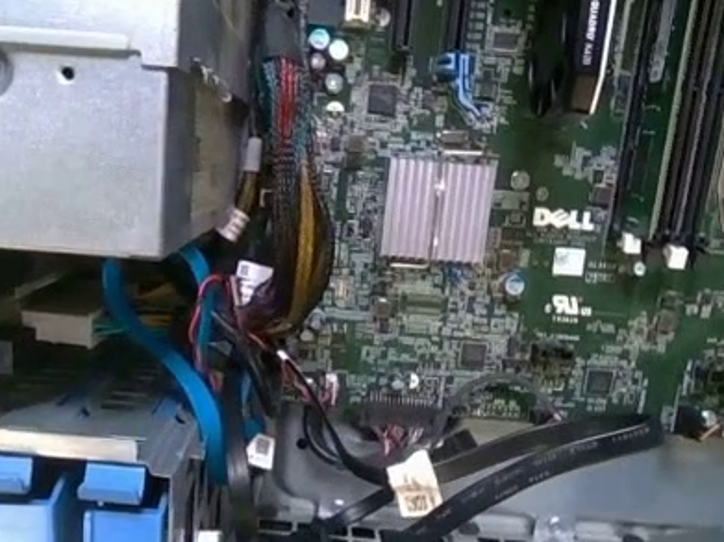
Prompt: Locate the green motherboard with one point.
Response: <480, 309>

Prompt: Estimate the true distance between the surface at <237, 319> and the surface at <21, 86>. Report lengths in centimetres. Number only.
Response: 11.7

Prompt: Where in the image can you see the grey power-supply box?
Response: <52, 67>

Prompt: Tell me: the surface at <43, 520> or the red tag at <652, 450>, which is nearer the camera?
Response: Not in the image.

